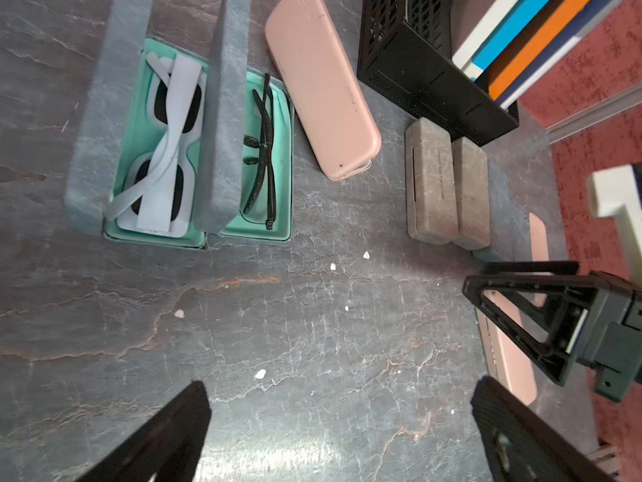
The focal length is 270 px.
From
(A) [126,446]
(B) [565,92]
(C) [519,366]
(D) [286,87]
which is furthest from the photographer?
(B) [565,92]

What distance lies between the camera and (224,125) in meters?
0.173

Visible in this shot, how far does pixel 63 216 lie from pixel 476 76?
18.04 inches

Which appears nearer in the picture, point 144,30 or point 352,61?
point 144,30

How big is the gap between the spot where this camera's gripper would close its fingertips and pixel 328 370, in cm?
18.2

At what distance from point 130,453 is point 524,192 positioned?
0.712 metres

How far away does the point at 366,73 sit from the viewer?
1.186 feet

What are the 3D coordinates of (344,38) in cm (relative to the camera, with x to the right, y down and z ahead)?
(3.4, -26.6, 37.5)

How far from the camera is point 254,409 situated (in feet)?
0.746

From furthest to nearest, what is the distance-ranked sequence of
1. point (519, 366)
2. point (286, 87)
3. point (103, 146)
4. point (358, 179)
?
point (519, 366) → point (358, 179) → point (286, 87) → point (103, 146)

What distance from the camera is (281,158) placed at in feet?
0.917

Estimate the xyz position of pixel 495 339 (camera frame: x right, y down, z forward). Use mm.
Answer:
(248, 130, 365)

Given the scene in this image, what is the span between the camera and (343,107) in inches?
9.96

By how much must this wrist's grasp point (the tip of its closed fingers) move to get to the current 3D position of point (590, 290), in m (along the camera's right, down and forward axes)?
(0.154, -0.022, 0.054)

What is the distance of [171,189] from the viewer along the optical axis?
0.210 metres

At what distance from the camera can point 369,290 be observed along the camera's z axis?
1.007ft

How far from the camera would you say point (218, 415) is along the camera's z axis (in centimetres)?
21.5

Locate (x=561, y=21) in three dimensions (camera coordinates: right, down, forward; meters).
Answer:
(0.270, -0.230, 0.280)

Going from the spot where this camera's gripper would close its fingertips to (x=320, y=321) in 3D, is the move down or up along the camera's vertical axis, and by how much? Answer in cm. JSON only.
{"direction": "down", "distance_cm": 2.5}

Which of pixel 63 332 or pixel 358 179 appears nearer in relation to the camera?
pixel 63 332

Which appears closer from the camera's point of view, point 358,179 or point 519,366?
point 358,179

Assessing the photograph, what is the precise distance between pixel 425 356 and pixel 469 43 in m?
0.367

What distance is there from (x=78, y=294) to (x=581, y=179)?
999 millimetres

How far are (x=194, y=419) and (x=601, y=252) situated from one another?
88.2cm

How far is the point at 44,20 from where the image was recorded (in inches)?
8.47

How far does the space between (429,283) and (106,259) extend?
0.337 metres

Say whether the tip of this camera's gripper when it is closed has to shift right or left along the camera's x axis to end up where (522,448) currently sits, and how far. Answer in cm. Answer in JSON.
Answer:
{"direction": "right", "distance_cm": 4.5}
